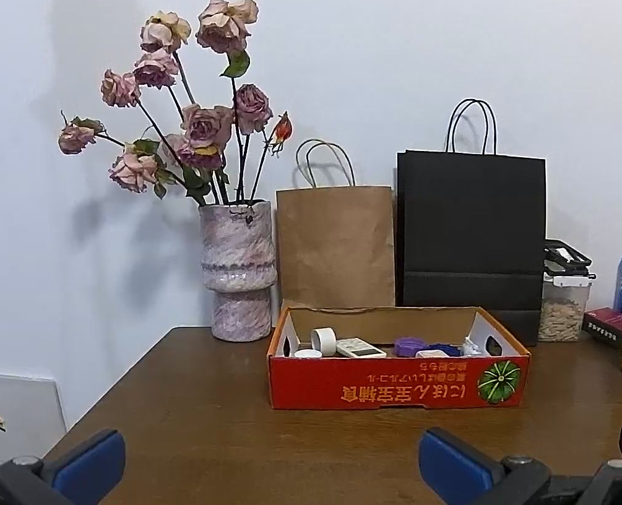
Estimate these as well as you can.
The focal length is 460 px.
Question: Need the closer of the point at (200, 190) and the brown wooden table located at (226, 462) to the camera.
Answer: Closer: the brown wooden table located at (226, 462)

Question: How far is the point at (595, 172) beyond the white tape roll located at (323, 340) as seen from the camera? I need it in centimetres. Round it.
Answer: My estimate is 12 cm.

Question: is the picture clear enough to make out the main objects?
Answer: yes, it's a bit soft but the main objects are easy to make out.

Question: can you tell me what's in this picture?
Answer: a brown table against a pale wall holds a vase of dried-looking flowers, two paper bags, an open box of small items and a clear container, with dark and blue gripper parts at the bottom edge.

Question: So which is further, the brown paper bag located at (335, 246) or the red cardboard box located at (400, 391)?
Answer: The brown paper bag sits farther back.

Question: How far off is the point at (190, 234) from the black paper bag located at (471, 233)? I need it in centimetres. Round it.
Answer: That's roughly 53 cm.

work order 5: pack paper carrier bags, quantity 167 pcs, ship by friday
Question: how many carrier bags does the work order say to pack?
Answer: it says to pack 167 pcs.

